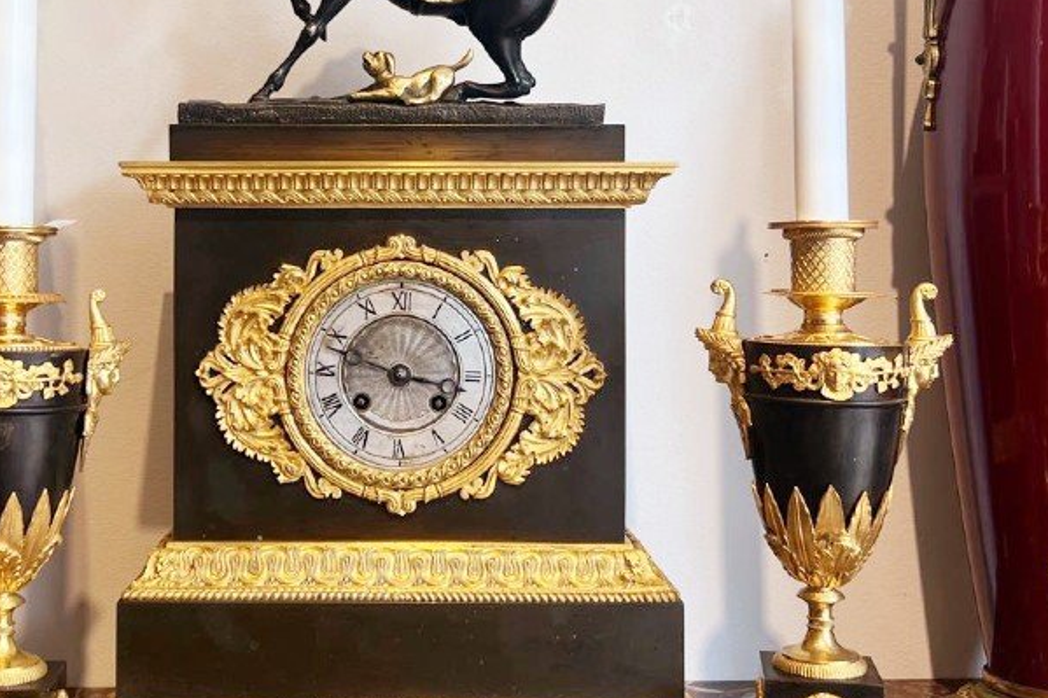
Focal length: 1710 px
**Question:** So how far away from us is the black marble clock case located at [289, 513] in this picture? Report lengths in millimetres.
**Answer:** 765mm

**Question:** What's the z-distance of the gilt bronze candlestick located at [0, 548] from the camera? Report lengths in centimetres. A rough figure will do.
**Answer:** 70cm

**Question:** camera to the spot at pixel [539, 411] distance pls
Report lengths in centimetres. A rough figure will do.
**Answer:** 76cm

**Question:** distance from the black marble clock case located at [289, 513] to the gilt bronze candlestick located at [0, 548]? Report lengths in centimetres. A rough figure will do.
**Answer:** 13cm

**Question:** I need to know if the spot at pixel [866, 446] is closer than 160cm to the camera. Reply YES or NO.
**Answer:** YES

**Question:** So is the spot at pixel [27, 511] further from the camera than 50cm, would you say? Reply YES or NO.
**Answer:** YES

